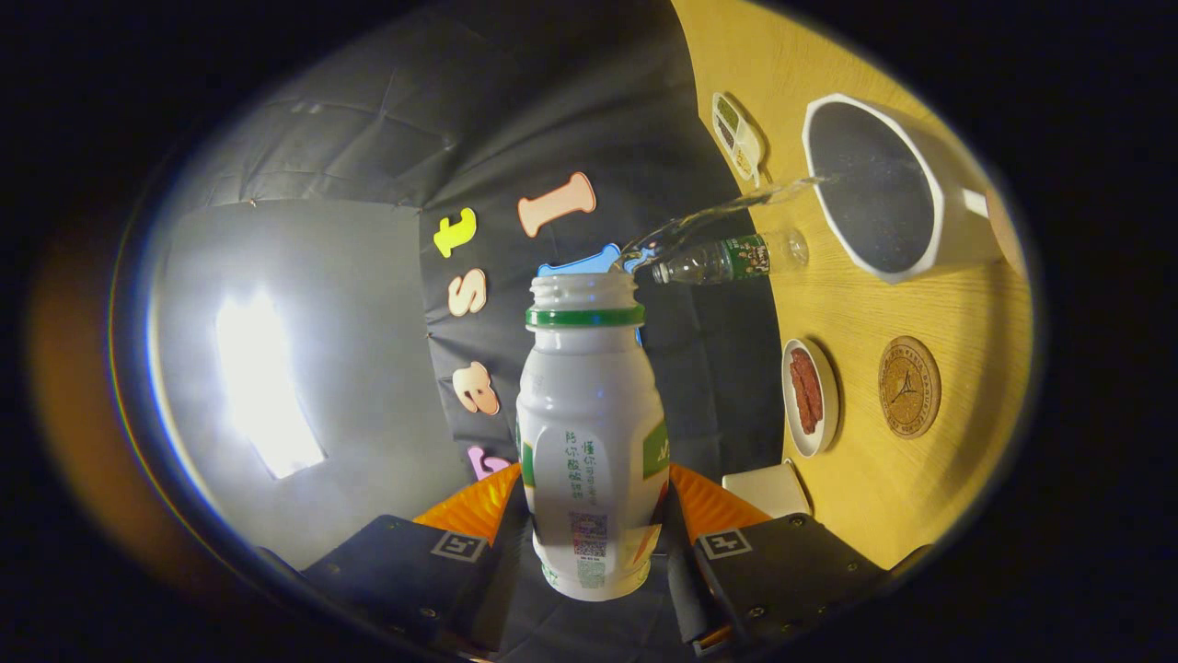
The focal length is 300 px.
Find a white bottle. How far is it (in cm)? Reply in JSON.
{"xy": [589, 433], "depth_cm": 8.1}
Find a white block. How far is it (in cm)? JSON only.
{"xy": [766, 488], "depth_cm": 37.0}
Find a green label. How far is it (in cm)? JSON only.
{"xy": [738, 256], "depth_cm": 32.3}
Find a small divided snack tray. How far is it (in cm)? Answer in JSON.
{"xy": [736, 133], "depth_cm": 32.9}
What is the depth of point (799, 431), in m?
0.34
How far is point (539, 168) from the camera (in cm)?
80.9
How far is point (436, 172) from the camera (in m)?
0.87
